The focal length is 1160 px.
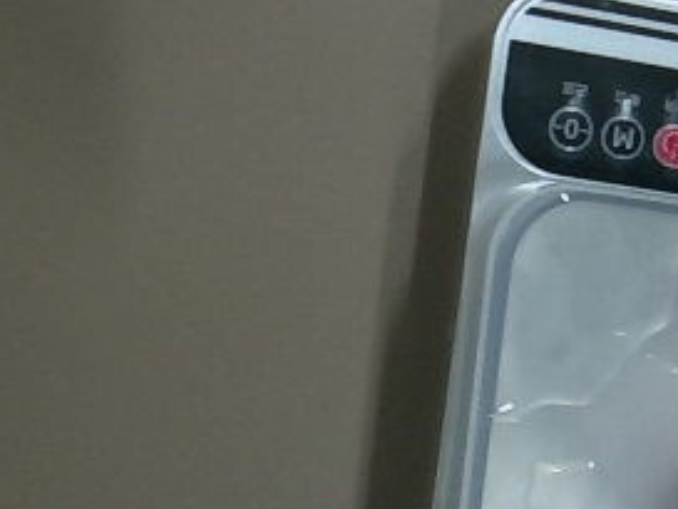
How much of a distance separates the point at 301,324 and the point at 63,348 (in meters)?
0.063

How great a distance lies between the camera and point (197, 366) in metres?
0.307

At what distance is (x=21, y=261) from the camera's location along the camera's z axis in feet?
0.977

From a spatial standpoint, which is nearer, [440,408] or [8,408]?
[8,408]

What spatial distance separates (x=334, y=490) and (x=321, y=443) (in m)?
0.013

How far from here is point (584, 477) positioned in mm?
289

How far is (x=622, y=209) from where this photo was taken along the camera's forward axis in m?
0.287

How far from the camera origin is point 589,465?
0.949 ft

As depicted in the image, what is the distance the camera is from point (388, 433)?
0.318 m

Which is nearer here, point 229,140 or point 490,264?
point 490,264

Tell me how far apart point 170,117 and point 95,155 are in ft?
0.072

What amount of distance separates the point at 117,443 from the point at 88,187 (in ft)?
0.222

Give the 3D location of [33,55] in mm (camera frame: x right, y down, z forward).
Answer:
(-79, -52, 297)

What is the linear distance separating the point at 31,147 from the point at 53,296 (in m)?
0.039

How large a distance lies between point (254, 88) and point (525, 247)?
0.275 feet

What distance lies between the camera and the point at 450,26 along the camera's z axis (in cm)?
31.7

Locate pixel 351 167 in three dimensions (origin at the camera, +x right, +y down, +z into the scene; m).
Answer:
(0.003, -0.024, 0.313)

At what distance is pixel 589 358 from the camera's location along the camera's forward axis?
0.288 m

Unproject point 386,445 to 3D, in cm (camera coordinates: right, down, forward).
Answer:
(1.3, 5.2, 31.7)

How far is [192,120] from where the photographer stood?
0.305 meters
